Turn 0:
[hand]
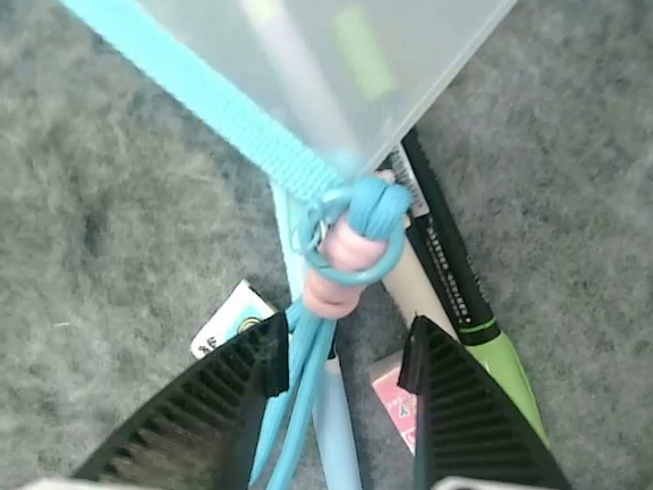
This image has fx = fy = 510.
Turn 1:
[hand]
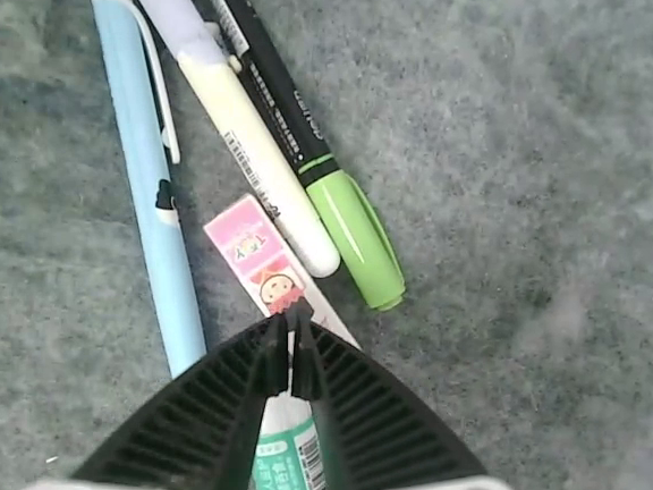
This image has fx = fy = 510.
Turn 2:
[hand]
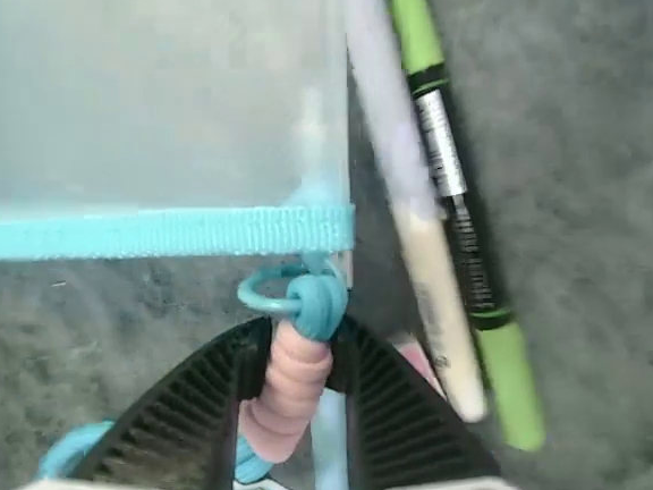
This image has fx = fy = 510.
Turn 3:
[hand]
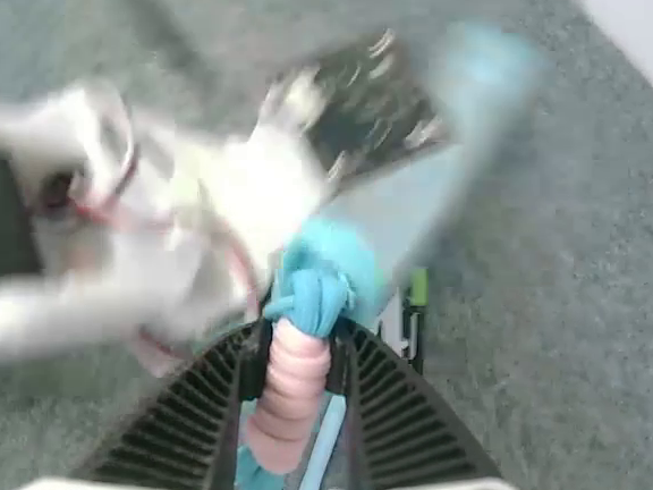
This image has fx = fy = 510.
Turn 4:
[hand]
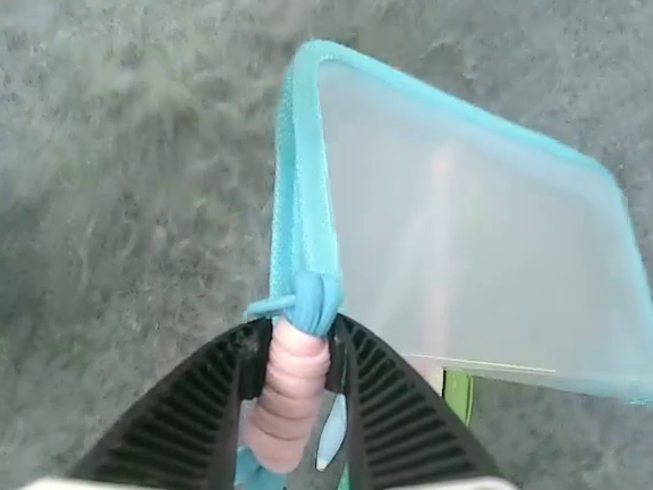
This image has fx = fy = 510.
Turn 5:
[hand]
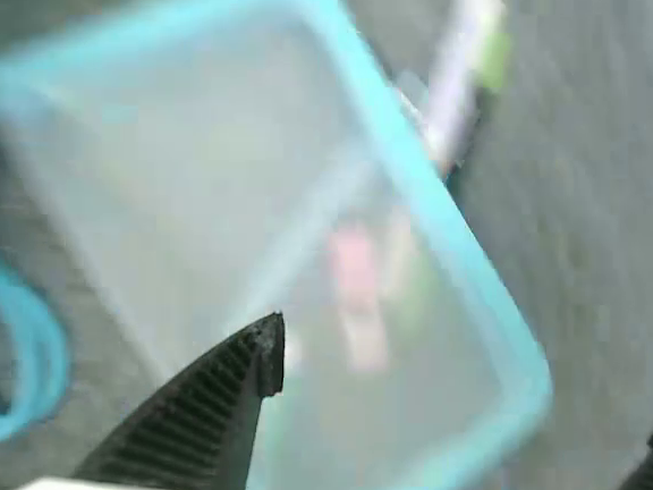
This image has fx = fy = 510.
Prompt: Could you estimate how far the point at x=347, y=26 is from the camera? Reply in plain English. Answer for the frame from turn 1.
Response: Looks like 6.1 in.

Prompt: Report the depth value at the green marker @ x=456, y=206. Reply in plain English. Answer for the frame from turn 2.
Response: About 5.7 in from the camera.

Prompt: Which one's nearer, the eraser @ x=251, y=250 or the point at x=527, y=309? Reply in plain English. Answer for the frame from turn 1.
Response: That would be the eraser @ x=251, y=250.

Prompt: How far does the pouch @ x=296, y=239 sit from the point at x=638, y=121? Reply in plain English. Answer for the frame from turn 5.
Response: Looks like 6.7 in.

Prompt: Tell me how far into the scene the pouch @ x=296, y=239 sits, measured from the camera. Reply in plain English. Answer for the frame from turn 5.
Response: That's 8.5 in.

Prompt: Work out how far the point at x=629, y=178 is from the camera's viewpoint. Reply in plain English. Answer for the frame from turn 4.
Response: Close to 12.1 in.

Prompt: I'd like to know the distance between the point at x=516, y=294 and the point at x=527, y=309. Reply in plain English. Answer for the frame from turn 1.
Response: 0.2 in or so.

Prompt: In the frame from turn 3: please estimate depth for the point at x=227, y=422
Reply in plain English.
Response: Around 3.7 in.

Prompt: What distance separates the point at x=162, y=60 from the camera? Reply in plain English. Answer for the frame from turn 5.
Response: 8.0 in.

